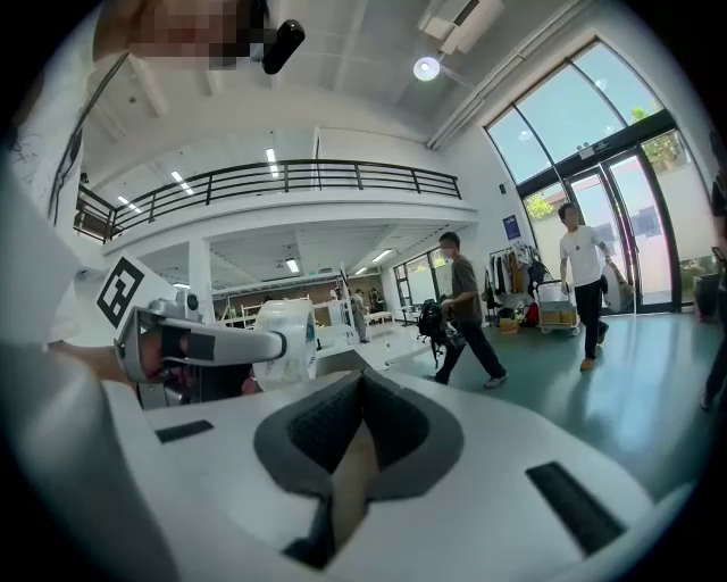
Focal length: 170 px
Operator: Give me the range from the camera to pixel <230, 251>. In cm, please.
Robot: 298.7 centimeters.
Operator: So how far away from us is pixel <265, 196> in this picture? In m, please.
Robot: 2.107 meters.
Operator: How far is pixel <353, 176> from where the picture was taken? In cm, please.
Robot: 282.2 centimeters.
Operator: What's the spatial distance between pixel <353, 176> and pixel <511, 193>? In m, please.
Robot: 3.097 meters.
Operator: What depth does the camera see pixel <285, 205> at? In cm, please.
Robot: 221.1 centimeters.
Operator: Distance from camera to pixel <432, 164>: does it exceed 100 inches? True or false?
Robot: True.
